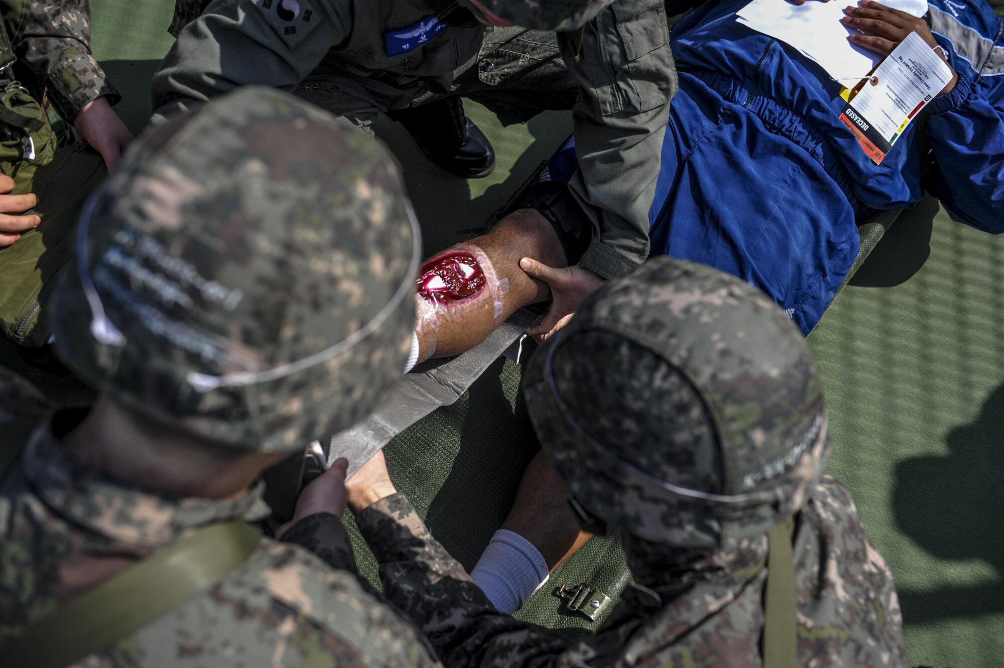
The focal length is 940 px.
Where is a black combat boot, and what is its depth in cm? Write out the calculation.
Location: (449, 137)
Opposite edges: (404, 109), (491, 170)
Apparent span = √((491 − 404)² + (170 − 109)²) = 106 px
True span ≈ 18.0 cm
Distance from the camera = focal length × true span ÷ apparent span = 940 × 18.0 ÷ 106 = 159.6 cm
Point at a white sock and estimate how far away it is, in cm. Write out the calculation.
Location: (509, 571)
Opposite edges: (503, 612), (515, 533)
Apparent span = √((515 − 503)² + (612 − 533)²) = 80 px
True span ≈ 10.1 cm
Distance from the camera = focal length × true span ÷ apparent span = 940 × 10.1 ÷ 80 = 118.7 cm
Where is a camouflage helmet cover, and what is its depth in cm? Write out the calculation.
Location: (244, 274)
Opposite edges: (78, 373), (400, 180)
Apparent span = √((400 − 78)² + (373 − 180)²) = 375 px
True span ≈ 28.7 cm
Distance from the camera = focal length × true span ÷ apparent span = 940 × 28.7 ÷ 375 = 71.9 cm
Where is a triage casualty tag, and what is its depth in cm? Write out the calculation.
Location: (894, 95)
Opposite edges: (858, 142), (930, 48)
Apparent span = √((930 − 858)² + (142 − 48)²) = 118 px
True span ≈ 18.4 cm
Distance from the camera = focal length × true span ÷ apparent span = 940 × 18.4 ÷ 118 = 146.6 cm
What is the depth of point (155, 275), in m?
0.702
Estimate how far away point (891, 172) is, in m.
1.462
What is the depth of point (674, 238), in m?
1.369
